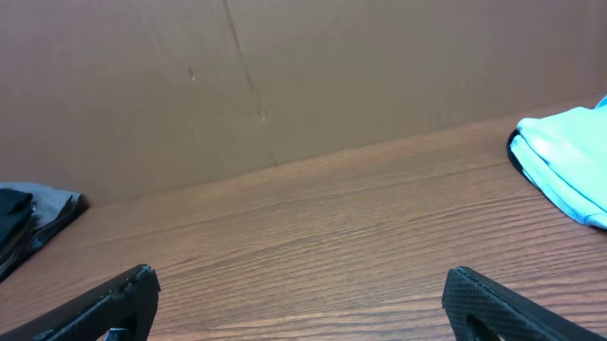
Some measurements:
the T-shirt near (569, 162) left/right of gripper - right
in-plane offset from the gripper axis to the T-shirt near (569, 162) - right by 332 mm, down by 78 mm
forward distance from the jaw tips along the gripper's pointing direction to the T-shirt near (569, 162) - 278 mm
